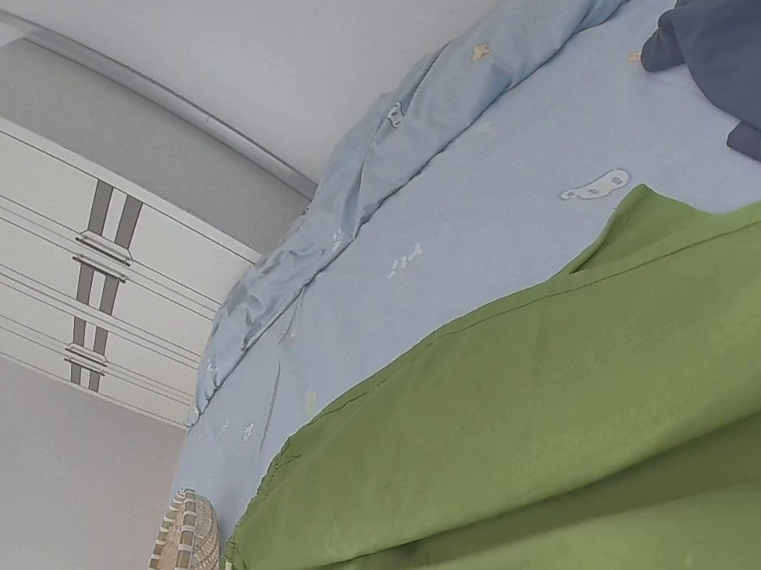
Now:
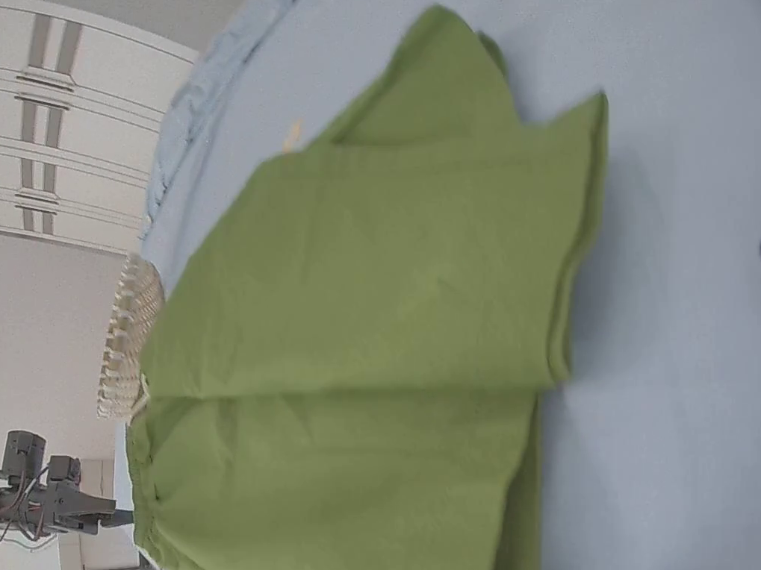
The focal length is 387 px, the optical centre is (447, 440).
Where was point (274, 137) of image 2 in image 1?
hidden
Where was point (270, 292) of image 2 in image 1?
out of view
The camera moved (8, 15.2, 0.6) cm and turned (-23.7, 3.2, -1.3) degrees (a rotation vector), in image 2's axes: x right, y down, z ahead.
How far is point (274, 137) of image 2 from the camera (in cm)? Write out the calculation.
Match in image 1: hidden, so can't triangulate
Depth by eye: about 28.9 cm
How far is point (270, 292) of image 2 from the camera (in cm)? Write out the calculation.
Match in image 1: out of view, so can't triangulate
Depth by eye: about 20.2 cm
